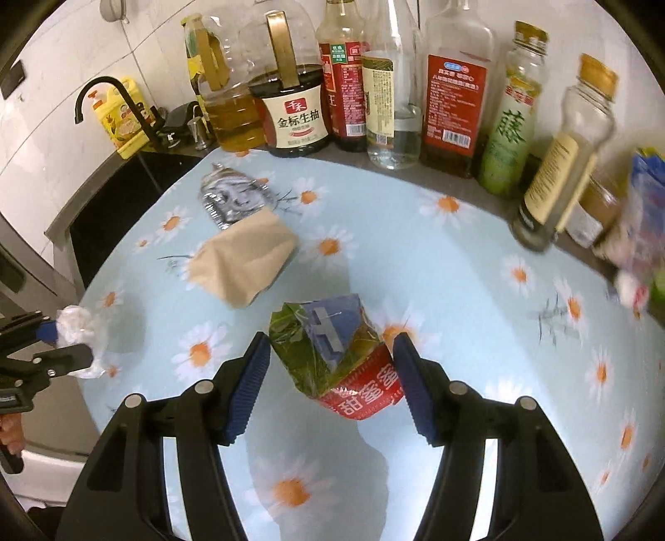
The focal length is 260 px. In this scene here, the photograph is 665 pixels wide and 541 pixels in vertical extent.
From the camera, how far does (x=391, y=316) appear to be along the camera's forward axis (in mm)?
188

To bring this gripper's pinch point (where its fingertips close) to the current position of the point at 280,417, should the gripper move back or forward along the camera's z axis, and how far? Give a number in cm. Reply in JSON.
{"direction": "forward", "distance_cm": 2.9}

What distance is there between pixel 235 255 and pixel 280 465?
156 millimetres

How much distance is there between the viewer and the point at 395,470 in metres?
0.128

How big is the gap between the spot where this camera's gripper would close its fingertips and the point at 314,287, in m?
0.086

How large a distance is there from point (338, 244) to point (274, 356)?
112 millimetres

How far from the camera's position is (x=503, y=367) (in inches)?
5.94

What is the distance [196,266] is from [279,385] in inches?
4.30

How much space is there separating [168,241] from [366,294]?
248 mm

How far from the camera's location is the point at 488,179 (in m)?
0.232

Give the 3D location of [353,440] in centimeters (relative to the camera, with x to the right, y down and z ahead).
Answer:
(1.6, 10.9, 14.5)

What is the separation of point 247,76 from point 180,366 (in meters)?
0.368

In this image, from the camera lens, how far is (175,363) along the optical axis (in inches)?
7.38

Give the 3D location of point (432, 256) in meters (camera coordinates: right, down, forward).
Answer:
(0.090, -0.017, 0.210)

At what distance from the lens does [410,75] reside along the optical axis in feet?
0.584

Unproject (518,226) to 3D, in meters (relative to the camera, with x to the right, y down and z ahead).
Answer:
(0.185, -0.048, 0.196)

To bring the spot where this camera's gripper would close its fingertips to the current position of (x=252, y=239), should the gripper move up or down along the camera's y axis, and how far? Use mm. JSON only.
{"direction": "up", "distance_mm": 63}

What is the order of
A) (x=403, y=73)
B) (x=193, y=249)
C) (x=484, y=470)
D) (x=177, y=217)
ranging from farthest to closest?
1. (x=177, y=217)
2. (x=193, y=249)
3. (x=403, y=73)
4. (x=484, y=470)

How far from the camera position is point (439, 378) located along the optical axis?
0.268ft

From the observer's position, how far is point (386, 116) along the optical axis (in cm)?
21.6

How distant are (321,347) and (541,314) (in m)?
0.196

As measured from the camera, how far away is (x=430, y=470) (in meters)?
0.124

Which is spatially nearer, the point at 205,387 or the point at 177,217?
the point at 205,387

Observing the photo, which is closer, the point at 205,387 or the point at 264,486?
the point at 205,387

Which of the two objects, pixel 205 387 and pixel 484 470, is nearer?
pixel 205 387

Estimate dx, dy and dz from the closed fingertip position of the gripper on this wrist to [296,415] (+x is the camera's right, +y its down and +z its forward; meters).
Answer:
(-0.024, 0.060, 0.029)

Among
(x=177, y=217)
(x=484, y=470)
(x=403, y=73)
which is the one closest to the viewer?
(x=484, y=470)
